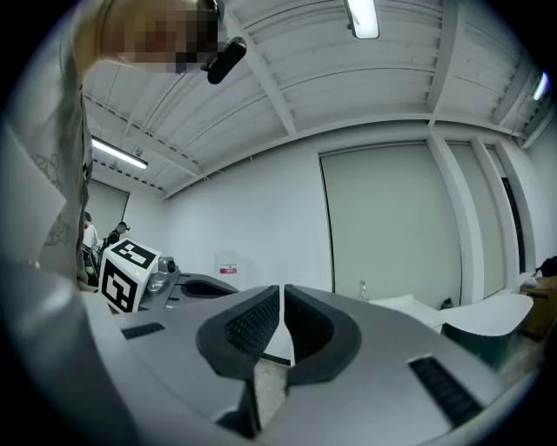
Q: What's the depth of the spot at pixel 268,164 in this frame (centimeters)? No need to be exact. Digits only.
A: 168
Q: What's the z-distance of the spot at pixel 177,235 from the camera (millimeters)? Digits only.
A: 2279
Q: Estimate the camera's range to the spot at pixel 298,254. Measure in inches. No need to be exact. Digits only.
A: 50
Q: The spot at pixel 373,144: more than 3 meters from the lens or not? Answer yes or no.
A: No.
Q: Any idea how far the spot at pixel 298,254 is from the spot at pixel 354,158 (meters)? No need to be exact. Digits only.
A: 1.32
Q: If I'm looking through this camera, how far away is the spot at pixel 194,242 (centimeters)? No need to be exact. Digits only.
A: 198
